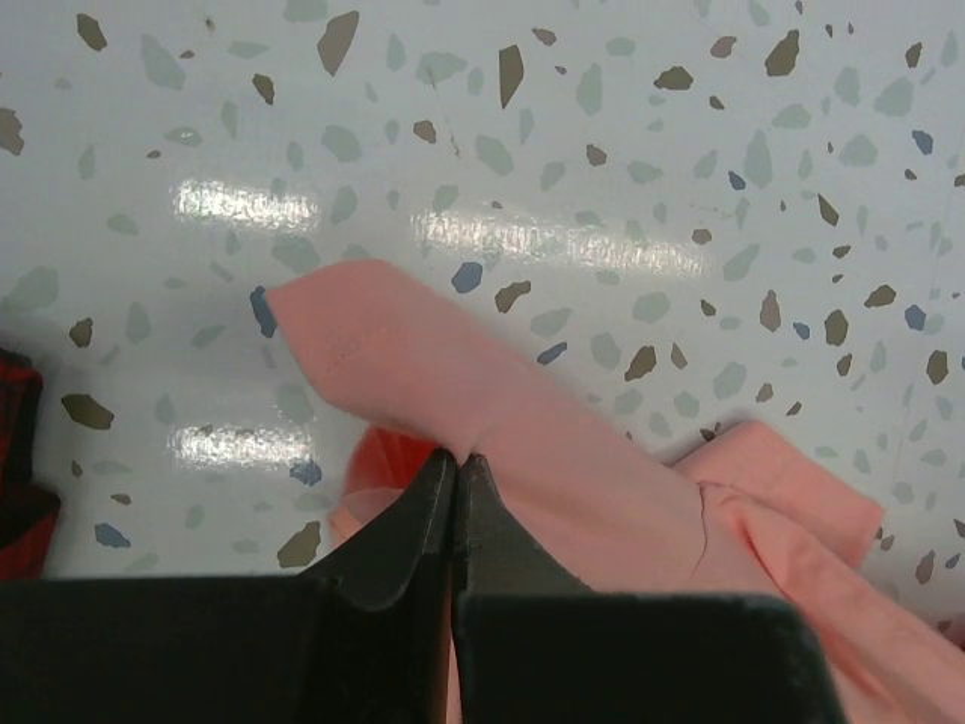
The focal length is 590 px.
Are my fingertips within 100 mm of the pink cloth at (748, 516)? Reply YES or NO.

NO

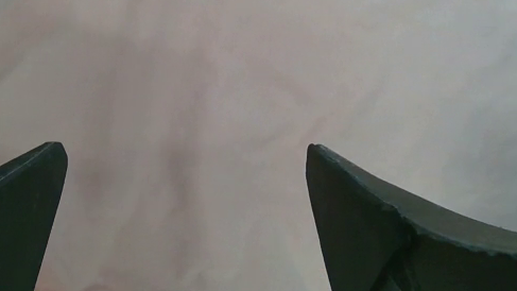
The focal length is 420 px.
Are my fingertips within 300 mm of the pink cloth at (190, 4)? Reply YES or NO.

YES

